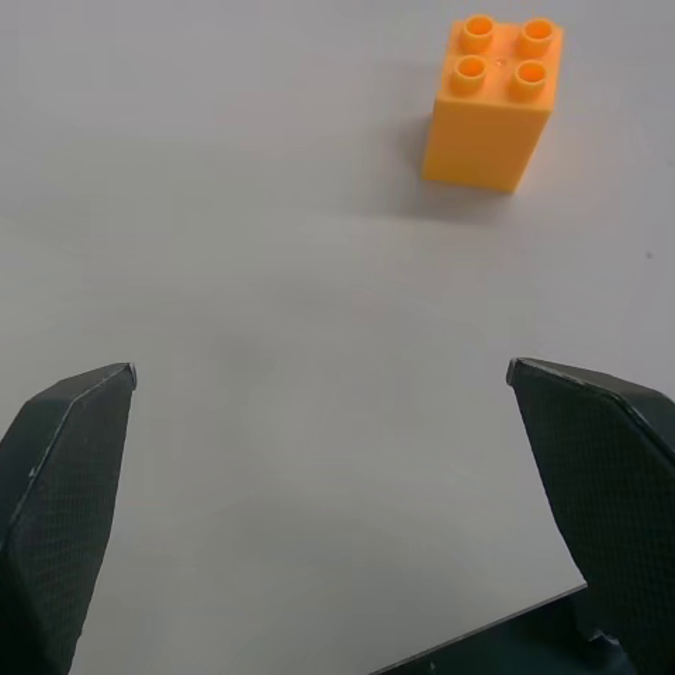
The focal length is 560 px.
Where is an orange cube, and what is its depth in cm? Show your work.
Position in the image: (494, 100)
Endpoints: (439, 90), (549, 112)
Apparent size = √((549 - 439)² + (112 - 90)²) = 112 px
Physical size ≈ 3.0 cm
Distance from the camera = focal length · physical size / apparent size = 560 · 3.0 / 112 = 15.0 cm
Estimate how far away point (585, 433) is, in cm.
7.7
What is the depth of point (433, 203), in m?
0.18
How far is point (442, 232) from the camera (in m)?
0.17
